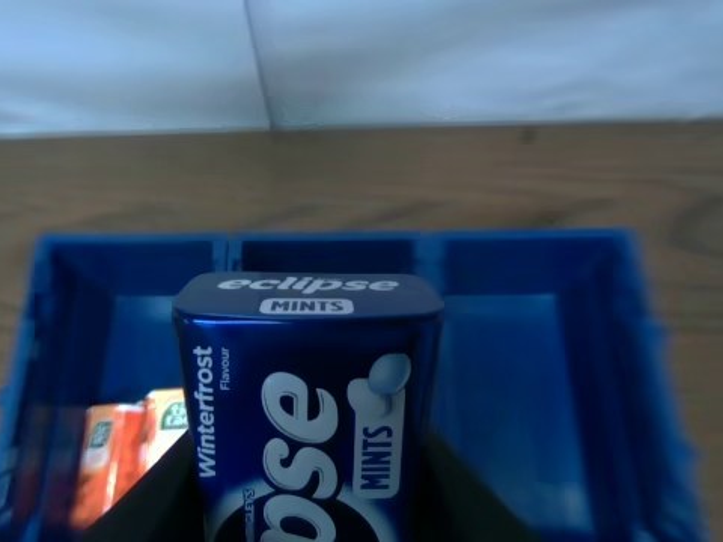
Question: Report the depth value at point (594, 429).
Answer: Roughly 275 mm.

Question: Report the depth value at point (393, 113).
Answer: Roughly 352 mm.

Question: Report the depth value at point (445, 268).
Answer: Roughly 285 mm.

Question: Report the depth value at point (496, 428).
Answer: Roughly 295 mm.

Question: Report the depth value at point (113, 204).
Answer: Roughly 349 mm.

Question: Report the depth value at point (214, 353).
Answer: Roughly 61 mm.

